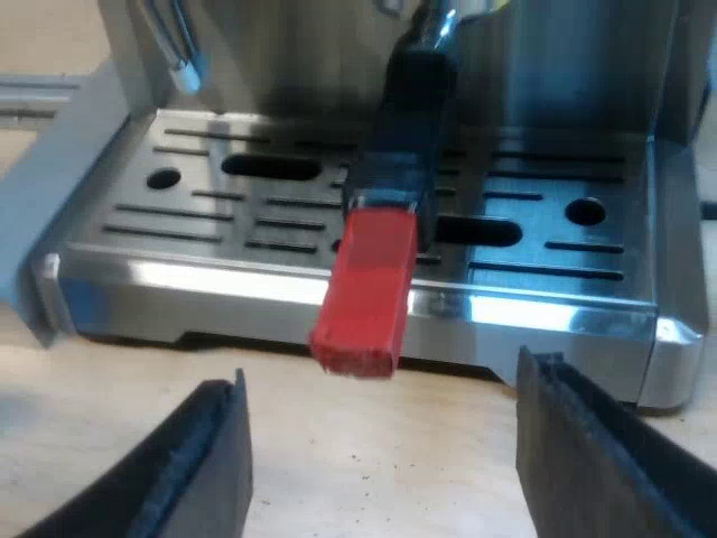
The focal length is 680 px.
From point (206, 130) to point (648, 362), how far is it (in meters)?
0.261

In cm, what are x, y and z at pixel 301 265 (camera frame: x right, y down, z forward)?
(-3.1, -0.7, 31.7)

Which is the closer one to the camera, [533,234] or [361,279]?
[361,279]

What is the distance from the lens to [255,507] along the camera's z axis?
31.1 cm

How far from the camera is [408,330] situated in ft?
1.013

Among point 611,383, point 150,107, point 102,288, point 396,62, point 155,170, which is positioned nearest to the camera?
point 396,62

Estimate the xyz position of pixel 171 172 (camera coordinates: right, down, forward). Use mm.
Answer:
(-107, -59, 373)

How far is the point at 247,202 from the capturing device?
1.139 ft

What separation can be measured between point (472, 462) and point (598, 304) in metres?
0.092

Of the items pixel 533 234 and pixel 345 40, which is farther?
pixel 345 40

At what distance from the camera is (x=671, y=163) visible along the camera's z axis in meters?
0.335

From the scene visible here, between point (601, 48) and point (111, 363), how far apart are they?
29.7cm

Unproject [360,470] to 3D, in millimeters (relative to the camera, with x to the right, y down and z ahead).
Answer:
(-4, 87, 317)

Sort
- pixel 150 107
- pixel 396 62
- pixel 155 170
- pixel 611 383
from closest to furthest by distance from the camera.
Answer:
pixel 396 62, pixel 611 383, pixel 155 170, pixel 150 107

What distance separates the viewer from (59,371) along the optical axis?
0.377m

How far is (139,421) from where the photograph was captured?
1.145ft

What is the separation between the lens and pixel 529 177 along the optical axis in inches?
13.35

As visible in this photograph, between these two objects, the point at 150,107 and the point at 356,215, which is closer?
the point at 356,215

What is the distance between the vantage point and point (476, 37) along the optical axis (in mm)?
333

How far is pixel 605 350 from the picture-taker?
286 mm

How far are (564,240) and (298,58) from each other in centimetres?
17.0

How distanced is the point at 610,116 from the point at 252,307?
0.202m

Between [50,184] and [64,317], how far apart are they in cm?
9.2
